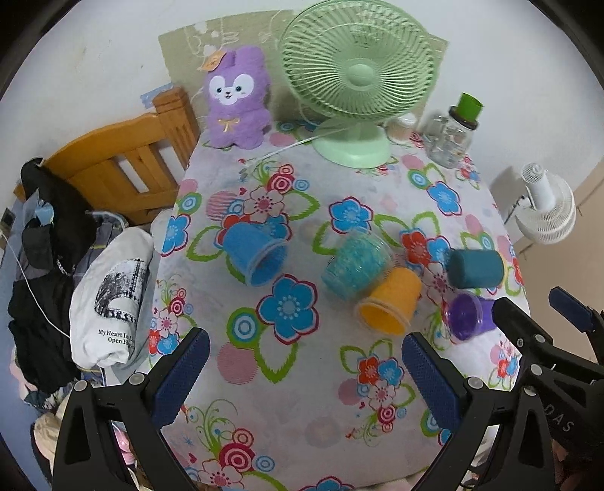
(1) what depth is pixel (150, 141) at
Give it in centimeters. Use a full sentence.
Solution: The depth of pixel (150, 141) is 43.0 centimeters.
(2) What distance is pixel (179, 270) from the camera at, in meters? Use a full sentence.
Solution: Pixel (179, 270) lies at roughly 0.334 meters from the camera.
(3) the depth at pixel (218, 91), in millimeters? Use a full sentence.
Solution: The distance from the camera to pixel (218, 91) is 330 millimeters.
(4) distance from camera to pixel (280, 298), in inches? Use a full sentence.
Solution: Pixel (280, 298) is at a depth of 12.7 inches.
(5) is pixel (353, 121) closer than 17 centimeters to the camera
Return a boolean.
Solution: false
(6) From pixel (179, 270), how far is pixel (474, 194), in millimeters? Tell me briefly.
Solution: Straight-line distance, pixel (179, 270) to pixel (474, 194): 625 millimeters.
